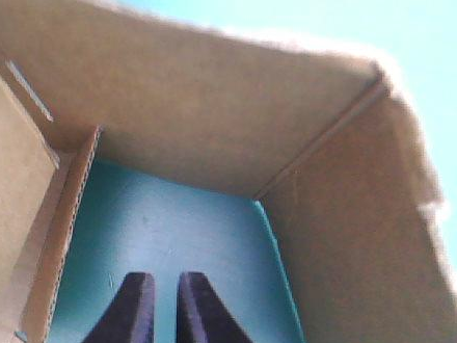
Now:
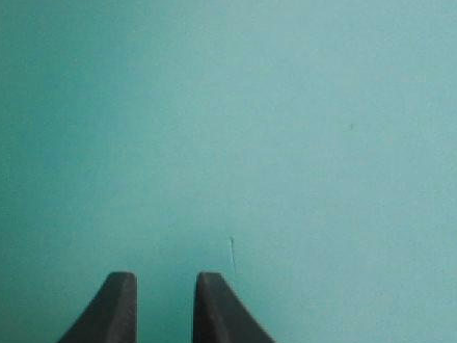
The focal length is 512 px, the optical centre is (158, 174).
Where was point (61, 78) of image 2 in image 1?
out of view
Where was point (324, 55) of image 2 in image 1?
out of view
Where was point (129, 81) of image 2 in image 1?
out of view
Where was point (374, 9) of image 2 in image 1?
out of view
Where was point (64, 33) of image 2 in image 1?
out of view
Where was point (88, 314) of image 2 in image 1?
on the gripper
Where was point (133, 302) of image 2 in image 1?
on the gripper
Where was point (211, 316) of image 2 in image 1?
on the gripper
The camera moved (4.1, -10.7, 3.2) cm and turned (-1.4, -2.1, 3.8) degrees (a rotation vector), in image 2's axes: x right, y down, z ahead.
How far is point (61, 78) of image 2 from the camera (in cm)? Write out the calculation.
Same point in image 1: out of view, so can't triangulate
Depth ~ 29.4 cm
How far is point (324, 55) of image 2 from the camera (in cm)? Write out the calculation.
Same point in image 1: out of view, so can't triangulate
Depth ~ 28.0 cm
